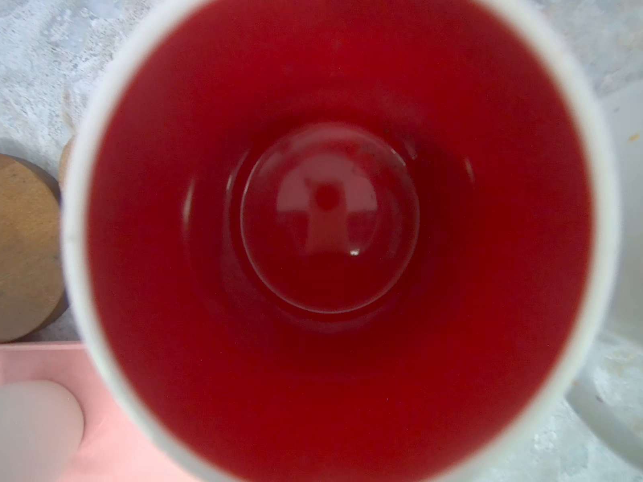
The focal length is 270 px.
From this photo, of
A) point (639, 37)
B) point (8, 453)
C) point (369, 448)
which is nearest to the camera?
point (369, 448)

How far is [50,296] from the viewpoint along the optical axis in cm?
16.4

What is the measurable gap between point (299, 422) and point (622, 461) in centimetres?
24.0

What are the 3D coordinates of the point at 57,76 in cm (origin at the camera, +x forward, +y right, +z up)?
(16.5, -16.1, 9.4)

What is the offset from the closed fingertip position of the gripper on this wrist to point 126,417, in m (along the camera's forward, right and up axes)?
(0.080, -0.125, -0.056)

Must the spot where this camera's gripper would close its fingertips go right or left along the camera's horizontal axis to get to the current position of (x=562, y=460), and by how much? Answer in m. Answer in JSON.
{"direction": "right", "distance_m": 0.154}

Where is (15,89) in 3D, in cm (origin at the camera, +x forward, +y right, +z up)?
(16.7, -18.7, 8.7)

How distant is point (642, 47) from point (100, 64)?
0.315m

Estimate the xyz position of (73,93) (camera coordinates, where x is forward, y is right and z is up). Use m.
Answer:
(0.166, -0.151, 0.084)

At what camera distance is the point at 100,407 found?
0.572ft

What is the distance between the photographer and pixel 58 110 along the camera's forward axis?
0.167 meters

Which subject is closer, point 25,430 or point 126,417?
point 25,430

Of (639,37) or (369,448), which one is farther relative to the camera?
(639,37)

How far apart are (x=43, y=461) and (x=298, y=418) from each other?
0.581 feet

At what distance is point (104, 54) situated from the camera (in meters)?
0.163

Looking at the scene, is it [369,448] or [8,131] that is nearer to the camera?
[369,448]

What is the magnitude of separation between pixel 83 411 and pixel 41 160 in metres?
0.152

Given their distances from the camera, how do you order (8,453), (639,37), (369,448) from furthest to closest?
1. (639,37)
2. (8,453)
3. (369,448)

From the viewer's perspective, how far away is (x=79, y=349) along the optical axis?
6.70 inches

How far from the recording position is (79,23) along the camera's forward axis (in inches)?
6.40

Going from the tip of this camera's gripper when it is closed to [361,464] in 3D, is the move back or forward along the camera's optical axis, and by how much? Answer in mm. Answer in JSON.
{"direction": "back", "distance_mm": 42}

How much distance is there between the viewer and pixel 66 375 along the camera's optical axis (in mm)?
173

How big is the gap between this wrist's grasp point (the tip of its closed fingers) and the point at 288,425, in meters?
0.037

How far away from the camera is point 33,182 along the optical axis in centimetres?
15.9

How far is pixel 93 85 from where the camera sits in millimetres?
165

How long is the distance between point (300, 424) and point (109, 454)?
198 mm

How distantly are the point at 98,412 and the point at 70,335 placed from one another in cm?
5.0
